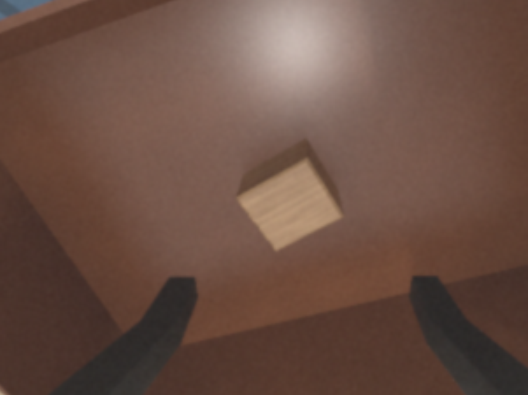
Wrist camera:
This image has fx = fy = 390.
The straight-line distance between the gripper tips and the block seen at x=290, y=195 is 6.4 cm.
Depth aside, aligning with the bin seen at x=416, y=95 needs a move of 6.0 cm to the right and 5.1 cm up.
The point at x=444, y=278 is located 15.5 cm from the end effector's fingertips.
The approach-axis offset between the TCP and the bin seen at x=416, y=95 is 9.6 cm.
